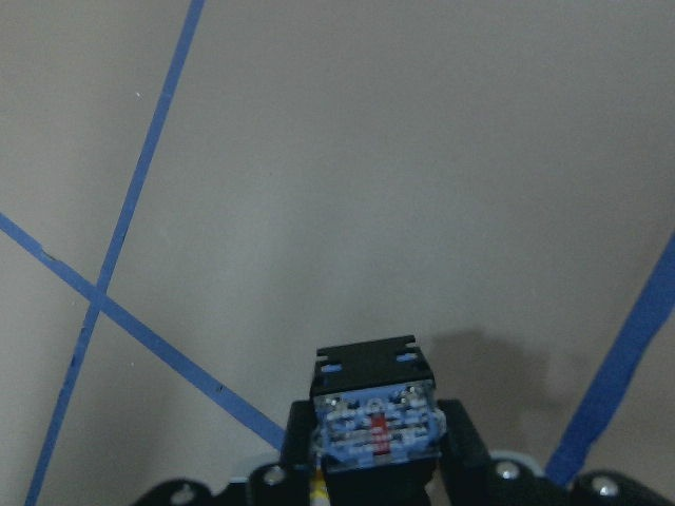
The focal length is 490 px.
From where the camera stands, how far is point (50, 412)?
0.29 meters

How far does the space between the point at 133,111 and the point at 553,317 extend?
235 mm

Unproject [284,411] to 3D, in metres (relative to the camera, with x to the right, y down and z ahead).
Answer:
(-0.024, 0.069, 0.214)

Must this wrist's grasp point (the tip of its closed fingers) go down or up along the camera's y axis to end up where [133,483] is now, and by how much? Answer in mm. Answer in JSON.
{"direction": "down", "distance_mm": 62}

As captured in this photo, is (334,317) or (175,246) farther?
(175,246)

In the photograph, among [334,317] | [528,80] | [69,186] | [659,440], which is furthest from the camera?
[69,186]

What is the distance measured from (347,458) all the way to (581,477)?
2.24 inches

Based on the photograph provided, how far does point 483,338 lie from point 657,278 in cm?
5.7

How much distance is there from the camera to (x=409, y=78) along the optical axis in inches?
7.58

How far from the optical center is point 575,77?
0.539 ft

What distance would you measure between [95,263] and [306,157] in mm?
148

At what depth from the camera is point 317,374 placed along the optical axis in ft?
0.50

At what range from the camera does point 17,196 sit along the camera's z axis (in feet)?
1.05

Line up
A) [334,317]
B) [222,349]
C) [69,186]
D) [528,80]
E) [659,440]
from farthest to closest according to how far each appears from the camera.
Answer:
[69,186] > [222,349] > [334,317] > [528,80] > [659,440]

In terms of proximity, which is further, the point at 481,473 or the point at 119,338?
the point at 119,338

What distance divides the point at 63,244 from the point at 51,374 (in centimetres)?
7.9

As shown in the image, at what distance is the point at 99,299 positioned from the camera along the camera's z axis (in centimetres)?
27.5

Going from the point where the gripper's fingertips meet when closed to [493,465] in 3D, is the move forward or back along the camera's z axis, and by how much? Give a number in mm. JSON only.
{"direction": "back", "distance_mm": 46}

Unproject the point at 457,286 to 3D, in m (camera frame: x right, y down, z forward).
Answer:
(0.043, 0.012, 0.180)

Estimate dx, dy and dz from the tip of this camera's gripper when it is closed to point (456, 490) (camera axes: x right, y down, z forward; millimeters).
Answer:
(19, 6, -29)

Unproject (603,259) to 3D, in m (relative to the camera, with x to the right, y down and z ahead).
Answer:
(0.086, 0.002, 0.158)

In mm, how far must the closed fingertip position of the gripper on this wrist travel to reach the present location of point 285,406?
65

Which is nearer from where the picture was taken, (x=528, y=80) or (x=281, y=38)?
(x=528, y=80)

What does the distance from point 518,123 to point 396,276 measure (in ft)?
0.23

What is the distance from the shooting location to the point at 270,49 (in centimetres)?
22.6

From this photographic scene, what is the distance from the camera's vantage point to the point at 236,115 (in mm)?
234

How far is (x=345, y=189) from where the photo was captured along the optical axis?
20.4cm
